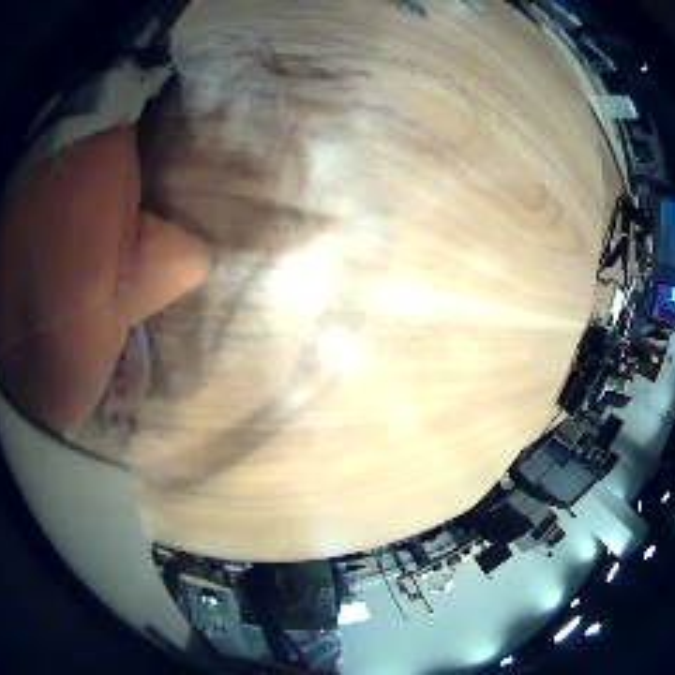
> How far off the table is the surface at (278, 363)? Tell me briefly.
Its height is 0.0 centimeters.
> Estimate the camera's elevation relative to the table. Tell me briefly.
It's 6.8 centimeters up.
